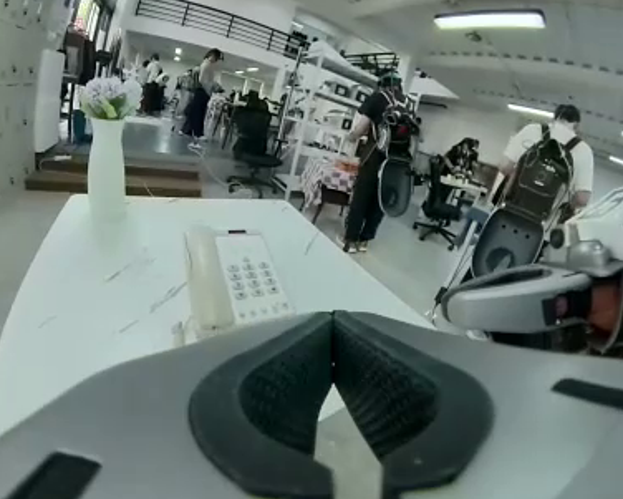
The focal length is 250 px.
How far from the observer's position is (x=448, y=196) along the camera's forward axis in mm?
3034

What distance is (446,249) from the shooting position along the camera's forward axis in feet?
9.754

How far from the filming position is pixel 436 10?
202.7cm

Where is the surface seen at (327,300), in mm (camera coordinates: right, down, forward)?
(31, 105, 511)

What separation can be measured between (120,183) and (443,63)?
5.149 m

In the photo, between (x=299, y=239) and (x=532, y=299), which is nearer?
(x=532, y=299)

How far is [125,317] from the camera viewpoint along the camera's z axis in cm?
34.6

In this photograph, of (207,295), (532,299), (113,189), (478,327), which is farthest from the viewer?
(113,189)

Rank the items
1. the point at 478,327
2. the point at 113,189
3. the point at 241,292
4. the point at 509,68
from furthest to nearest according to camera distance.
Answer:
the point at 509,68, the point at 113,189, the point at 241,292, the point at 478,327

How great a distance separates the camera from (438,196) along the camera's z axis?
2.950m

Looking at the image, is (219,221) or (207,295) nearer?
(207,295)

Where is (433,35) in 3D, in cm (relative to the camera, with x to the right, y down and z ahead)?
(190.7, -329.7, 273.8)

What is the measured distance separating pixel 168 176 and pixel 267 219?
2455 millimetres

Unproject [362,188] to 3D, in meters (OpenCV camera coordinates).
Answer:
(0.447, -0.537, 2.127)

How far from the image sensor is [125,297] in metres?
0.376

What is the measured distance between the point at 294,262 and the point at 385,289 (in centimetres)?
22.6

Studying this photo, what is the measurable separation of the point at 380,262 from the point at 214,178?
227.3cm

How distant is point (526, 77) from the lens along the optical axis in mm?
2719

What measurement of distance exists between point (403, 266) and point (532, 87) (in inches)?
174.27

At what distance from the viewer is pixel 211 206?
0.755 meters

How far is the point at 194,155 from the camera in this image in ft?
10.198

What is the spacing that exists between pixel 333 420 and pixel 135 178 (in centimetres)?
295.0
